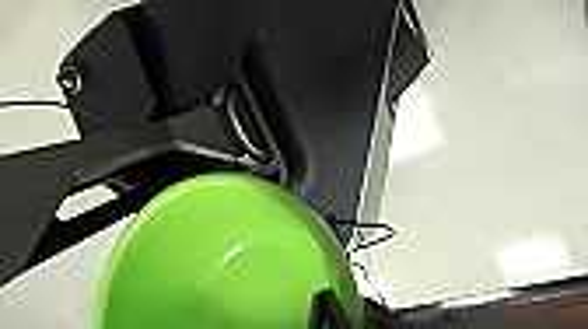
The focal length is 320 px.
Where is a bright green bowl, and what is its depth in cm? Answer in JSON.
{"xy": [229, 253], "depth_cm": 19.5}
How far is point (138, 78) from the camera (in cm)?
57.1
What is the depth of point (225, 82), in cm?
52.8
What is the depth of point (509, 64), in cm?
63.1
